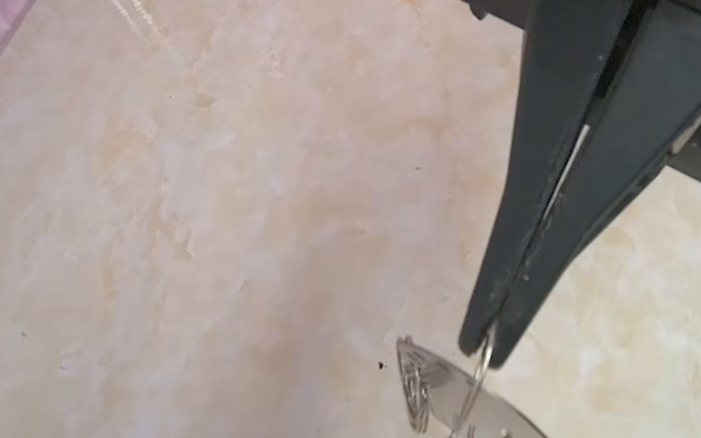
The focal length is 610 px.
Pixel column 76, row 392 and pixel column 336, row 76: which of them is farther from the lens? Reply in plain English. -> Looking at pixel column 76, row 392 and pixel column 336, row 76, the one further back is pixel column 336, row 76.
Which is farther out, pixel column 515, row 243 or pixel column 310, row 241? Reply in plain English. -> Of pixel column 515, row 243 and pixel column 310, row 241, the more remote from the camera is pixel column 310, row 241.
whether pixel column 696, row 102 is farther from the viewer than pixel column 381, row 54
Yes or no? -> No
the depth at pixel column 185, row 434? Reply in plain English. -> The distance between the lens and pixel column 185, row 434 is 0.427 meters.
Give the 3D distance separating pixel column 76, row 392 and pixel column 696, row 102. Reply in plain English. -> The 3D distance between pixel column 76, row 392 and pixel column 696, row 102 comes to 0.452 meters.
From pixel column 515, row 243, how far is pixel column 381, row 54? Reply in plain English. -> The Euclidean distance from pixel column 515, row 243 to pixel column 381, row 54 measures 0.444 meters.
